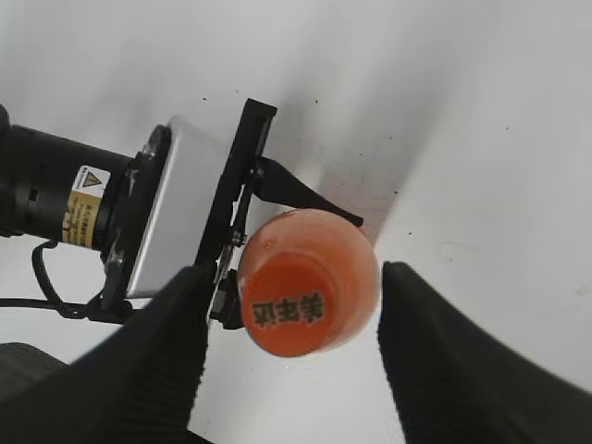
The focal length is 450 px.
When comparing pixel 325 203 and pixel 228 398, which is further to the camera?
pixel 228 398

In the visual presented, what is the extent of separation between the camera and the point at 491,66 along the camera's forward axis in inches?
13.94

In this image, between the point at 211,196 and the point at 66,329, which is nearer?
the point at 211,196

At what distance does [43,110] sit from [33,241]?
12.2cm

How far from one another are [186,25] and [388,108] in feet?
0.626

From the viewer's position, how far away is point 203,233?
18.3 centimetres

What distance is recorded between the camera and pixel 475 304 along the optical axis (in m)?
0.356

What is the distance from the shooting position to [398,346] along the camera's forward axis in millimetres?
103

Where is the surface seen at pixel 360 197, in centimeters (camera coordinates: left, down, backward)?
(-5.1, -0.6, -37.1)

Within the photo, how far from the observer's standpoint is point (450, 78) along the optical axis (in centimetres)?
35.9

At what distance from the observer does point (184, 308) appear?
98 millimetres

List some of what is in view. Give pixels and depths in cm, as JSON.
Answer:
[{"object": "cap", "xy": [287, 314], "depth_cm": 13.1}]

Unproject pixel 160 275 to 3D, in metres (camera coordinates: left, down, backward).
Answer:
(0.053, 0.027, -0.176)

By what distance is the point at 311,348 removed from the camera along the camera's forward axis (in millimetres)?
131

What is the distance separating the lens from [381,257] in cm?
36.8

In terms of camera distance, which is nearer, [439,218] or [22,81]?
[439,218]

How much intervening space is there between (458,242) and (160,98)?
0.280 meters

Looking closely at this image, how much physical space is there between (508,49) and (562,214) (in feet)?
0.434
